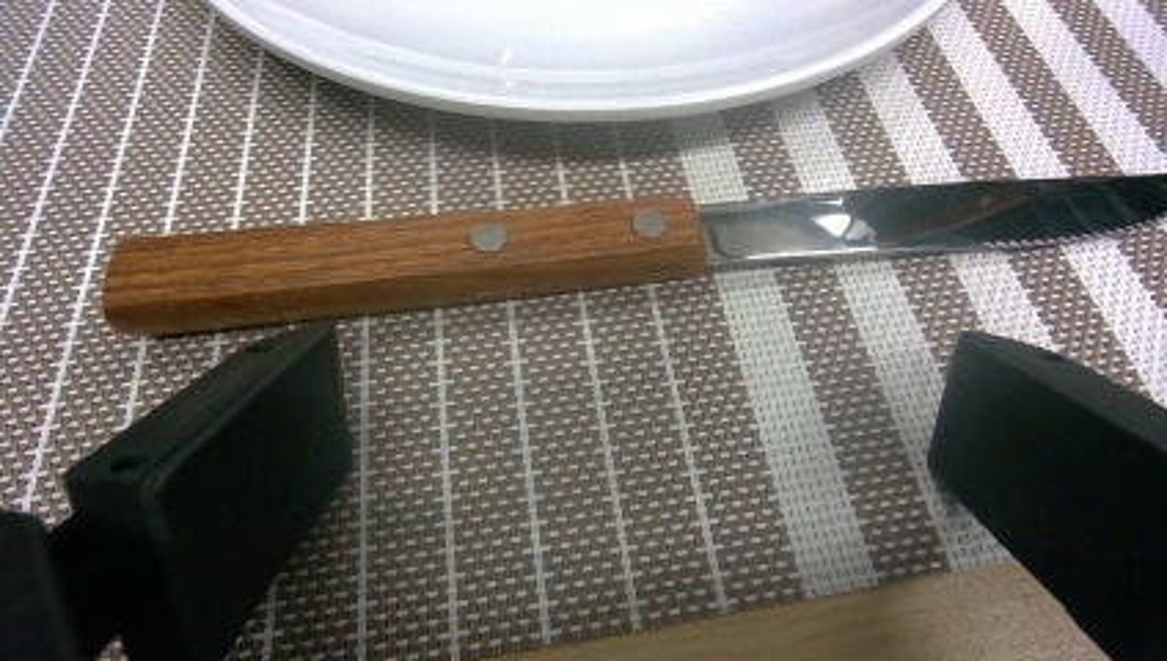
The length of the wooden handle @ (191, 282) is about 96 mm.
The wooden handle @ (191, 282) is roughly 14 mm across.
The wooden handle @ (191, 282) has a depth from the camera of 95 mm.
